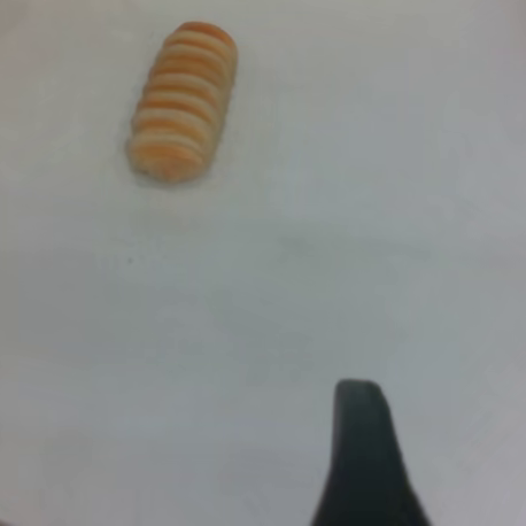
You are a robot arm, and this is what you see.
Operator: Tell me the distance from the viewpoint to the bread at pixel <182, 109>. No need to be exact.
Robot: 49 centimetres
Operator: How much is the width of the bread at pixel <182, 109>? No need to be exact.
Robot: 6 centimetres
